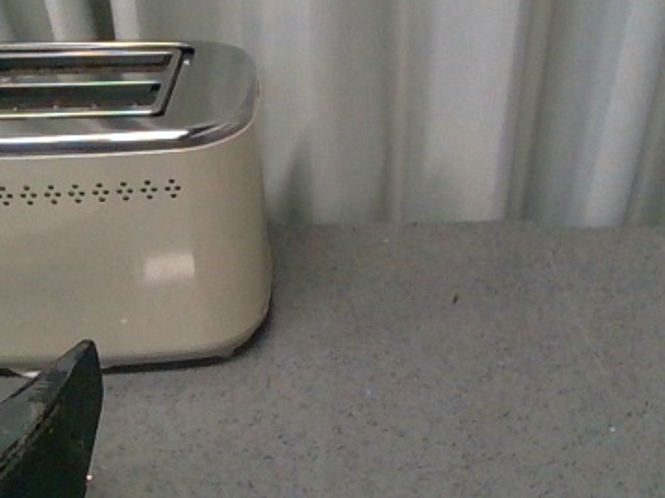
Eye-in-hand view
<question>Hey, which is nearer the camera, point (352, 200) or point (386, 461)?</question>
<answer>Point (386, 461), it seems.</answer>
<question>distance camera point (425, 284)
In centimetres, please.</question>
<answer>About 57.8 cm from the camera.</answer>
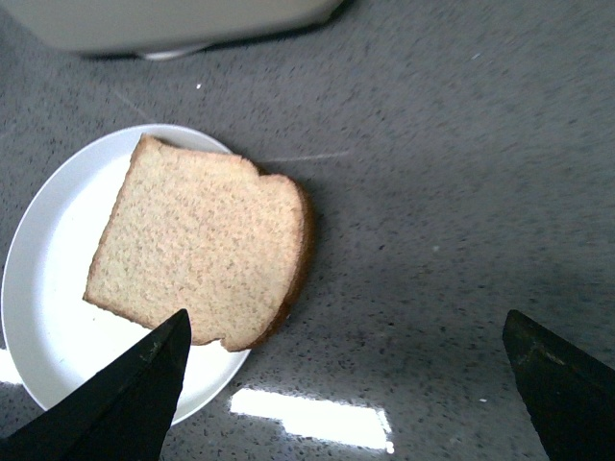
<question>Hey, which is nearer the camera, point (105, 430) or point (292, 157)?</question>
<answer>Point (105, 430), it seems.</answer>
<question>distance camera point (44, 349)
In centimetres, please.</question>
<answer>About 24.0 cm from the camera.</answer>
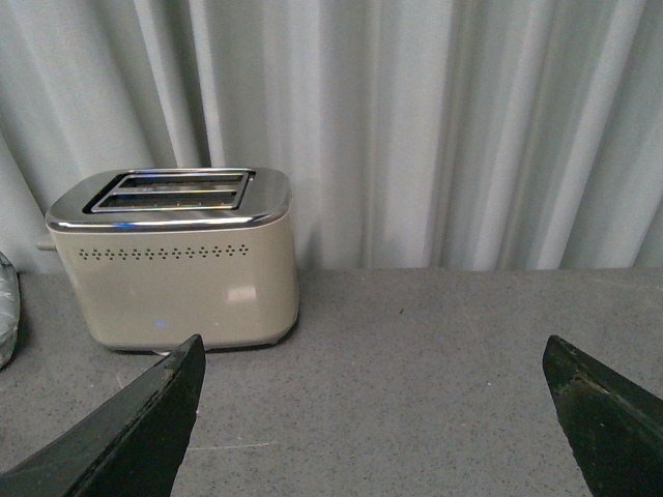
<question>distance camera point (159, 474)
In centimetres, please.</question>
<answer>About 7.8 cm from the camera.</answer>
